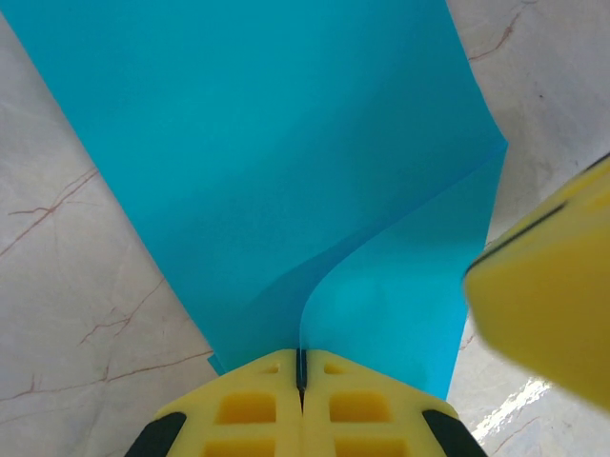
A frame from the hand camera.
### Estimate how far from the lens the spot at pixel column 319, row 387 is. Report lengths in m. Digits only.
0.070

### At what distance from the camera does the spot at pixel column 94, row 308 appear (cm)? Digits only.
8.3

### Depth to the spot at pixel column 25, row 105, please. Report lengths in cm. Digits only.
7.8

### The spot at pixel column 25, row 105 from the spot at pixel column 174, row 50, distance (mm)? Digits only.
33

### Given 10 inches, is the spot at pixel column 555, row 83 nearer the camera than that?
Yes.

